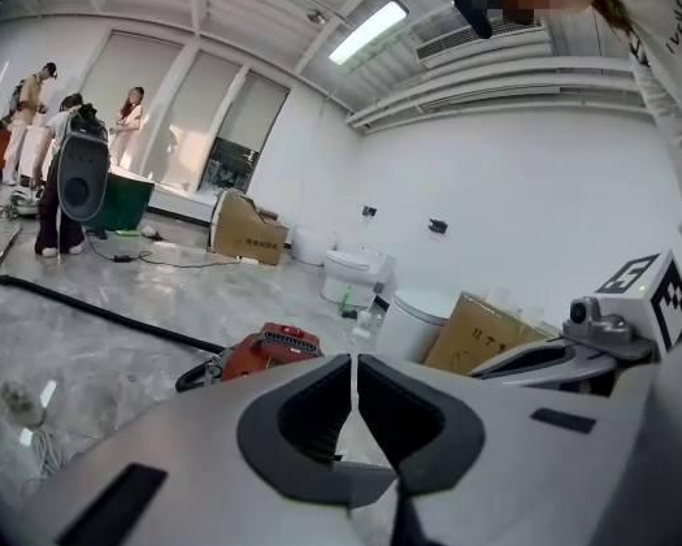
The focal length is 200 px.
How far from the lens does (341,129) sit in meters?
3.063

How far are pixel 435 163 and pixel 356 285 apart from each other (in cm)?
167.2

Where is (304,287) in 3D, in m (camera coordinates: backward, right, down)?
(-1.981, -0.370, 0.153)

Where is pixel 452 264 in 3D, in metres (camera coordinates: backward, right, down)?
(-1.642, 1.029, -0.069)

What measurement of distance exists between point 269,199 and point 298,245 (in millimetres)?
979

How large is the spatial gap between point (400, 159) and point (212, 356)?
113.24 inches

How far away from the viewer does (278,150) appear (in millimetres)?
2837

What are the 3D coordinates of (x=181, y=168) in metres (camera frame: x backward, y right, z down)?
(-2.327, -2.485, -1.551)

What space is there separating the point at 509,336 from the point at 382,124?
3.540 metres

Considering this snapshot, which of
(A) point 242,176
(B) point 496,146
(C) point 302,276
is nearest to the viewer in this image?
(B) point 496,146

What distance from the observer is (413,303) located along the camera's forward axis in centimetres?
100.2

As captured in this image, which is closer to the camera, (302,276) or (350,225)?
(302,276)

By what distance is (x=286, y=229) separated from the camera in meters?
2.245

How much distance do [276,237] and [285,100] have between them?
8.091 ft

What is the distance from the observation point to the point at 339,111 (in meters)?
2.911

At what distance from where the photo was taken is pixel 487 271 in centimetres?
137.4

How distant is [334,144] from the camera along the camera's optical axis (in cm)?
313.6

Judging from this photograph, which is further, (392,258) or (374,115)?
(374,115)

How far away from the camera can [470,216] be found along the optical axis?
154.2cm

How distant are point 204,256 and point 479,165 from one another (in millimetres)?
2840

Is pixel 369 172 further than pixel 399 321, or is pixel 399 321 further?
pixel 369 172

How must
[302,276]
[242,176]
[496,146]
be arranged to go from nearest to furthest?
[496,146] → [302,276] → [242,176]

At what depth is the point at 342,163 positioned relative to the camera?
3.324 metres
